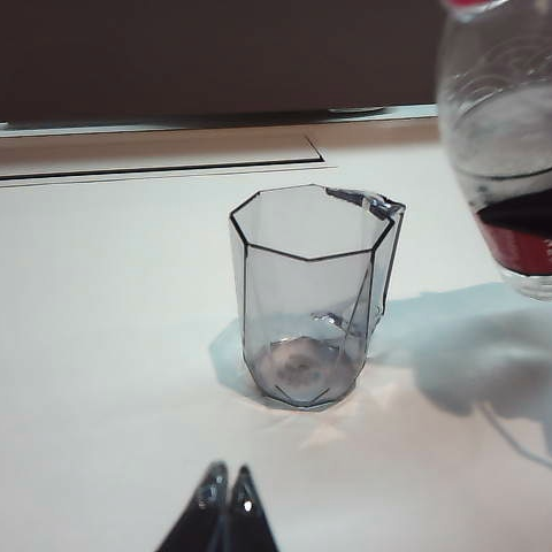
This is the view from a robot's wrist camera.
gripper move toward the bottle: 114 millimetres to the right; 32 millimetres up; 175 millimetres forward
